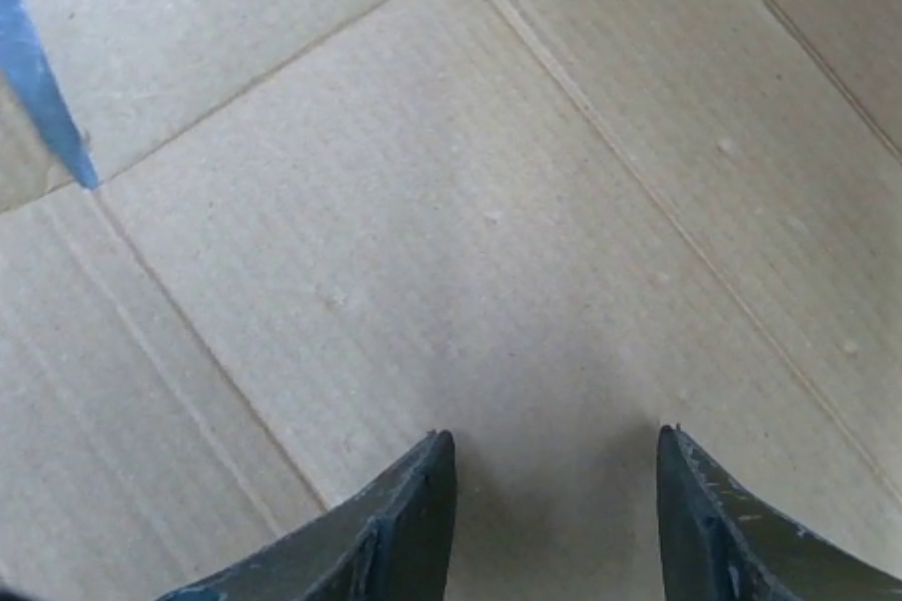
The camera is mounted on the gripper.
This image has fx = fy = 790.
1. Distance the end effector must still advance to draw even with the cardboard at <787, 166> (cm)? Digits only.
5.7
